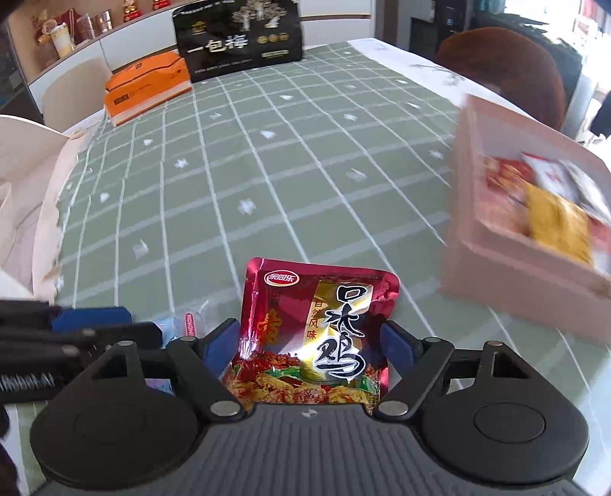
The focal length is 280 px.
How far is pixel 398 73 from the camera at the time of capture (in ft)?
1.311

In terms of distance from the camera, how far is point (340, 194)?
22.6 cm

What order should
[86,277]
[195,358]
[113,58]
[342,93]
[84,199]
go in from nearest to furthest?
[195,358]
[86,277]
[84,199]
[342,93]
[113,58]

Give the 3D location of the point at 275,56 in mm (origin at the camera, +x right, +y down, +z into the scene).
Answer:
(-63, -374, 432)

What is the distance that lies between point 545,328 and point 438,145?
210 mm

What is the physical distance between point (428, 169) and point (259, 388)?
0.764ft

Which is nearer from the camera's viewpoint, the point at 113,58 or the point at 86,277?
the point at 86,277

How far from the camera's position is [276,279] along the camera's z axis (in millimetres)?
135

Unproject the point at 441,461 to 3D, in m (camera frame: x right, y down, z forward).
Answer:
(0.025, 0.039, 0.039)

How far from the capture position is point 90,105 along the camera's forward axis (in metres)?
0.767

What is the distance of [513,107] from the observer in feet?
1.054

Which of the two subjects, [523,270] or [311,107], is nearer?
[523,270]

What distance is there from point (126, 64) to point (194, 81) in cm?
81.5

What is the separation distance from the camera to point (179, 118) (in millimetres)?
336

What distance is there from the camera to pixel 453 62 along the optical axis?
2.444 ft

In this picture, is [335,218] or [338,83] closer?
[335,218]

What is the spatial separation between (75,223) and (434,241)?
13.83 inches

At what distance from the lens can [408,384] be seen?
0.065 m

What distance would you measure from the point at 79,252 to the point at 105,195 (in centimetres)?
7.8

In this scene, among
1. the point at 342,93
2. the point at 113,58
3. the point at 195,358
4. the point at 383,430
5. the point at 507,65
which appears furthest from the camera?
the point at 113,58

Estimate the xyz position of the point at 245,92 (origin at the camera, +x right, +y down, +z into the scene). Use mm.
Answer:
(-94, -245, 364)

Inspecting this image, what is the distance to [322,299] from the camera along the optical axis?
12.6 centimetres

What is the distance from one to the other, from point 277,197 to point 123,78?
38.0cm
